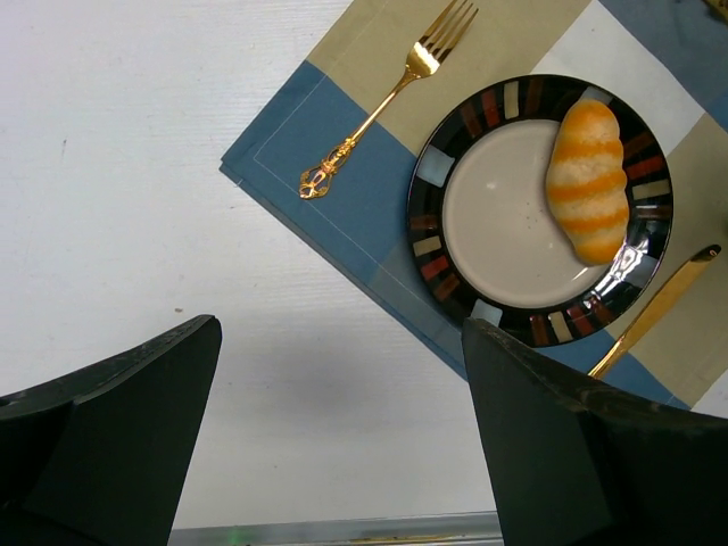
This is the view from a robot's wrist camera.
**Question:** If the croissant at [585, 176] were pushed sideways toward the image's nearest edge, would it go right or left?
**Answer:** right

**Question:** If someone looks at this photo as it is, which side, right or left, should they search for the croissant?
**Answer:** right

